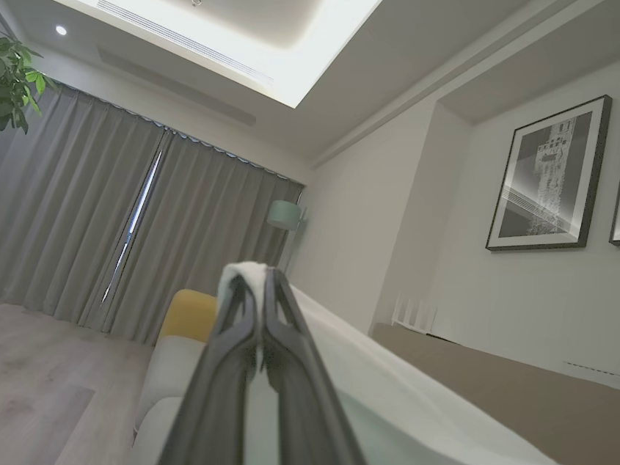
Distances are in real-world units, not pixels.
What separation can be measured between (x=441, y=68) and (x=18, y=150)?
11.166 ft

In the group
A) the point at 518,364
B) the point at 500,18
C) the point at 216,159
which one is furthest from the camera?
the point at 216,159

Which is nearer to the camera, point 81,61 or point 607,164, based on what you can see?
point 607,164

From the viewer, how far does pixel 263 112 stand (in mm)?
3247

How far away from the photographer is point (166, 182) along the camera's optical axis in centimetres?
334.3

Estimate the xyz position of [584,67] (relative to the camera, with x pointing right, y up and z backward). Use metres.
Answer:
(1.180, 0.712, -1.712)

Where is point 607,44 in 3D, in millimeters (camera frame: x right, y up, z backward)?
(1185, 754, -1585)

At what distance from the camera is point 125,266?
3125 mm

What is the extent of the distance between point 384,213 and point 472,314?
75.1cm

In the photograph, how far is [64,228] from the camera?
2.948m

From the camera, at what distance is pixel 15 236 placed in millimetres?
2776

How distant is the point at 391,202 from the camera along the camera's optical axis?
2171 mm

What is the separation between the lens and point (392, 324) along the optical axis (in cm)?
178.7

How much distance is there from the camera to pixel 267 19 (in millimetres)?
2269

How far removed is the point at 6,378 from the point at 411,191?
230.5 centimetres

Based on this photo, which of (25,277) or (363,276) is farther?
(25,277)

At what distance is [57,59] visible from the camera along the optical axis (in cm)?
302.5

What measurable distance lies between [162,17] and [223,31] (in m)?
0.451

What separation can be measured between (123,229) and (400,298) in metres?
2.545

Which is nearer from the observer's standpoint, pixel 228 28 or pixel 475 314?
pixel 475 314

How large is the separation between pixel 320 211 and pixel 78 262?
2222 mm

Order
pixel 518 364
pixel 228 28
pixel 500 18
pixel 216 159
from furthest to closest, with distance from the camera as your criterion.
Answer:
1. pixel 216 159
2. pixel 228 28
3. pixel 500 18
4. pixel 518 364

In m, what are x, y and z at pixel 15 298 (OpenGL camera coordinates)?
(-2.556, -0.573, -2.724)
